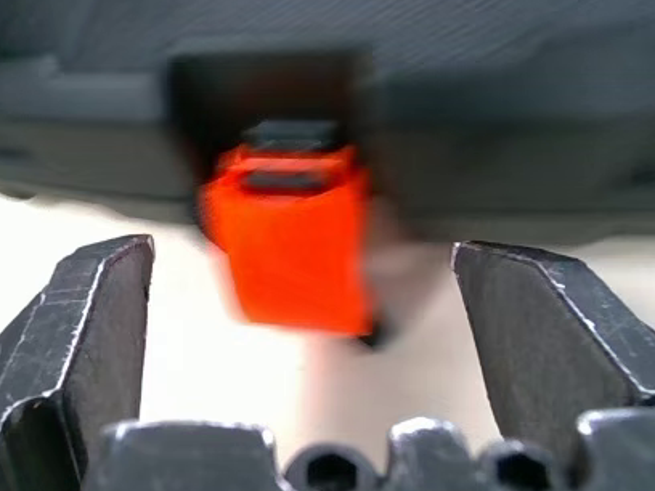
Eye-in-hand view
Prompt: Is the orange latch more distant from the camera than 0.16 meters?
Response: No.

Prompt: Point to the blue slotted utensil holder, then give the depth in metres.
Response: Not in the image.

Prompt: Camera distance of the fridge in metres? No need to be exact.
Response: Fridge not visible.

